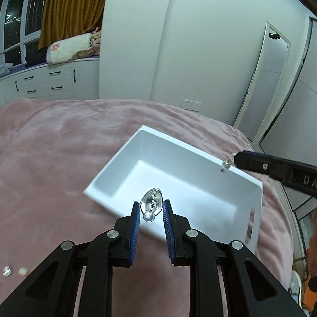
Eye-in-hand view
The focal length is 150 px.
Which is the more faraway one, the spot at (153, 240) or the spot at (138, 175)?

The spot at (138, 175).

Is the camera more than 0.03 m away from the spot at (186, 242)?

Yes.

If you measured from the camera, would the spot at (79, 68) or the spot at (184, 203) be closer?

The spot at (184, 203).

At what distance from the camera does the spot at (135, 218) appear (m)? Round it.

0.09 m.

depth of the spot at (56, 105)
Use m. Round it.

0.47 m.

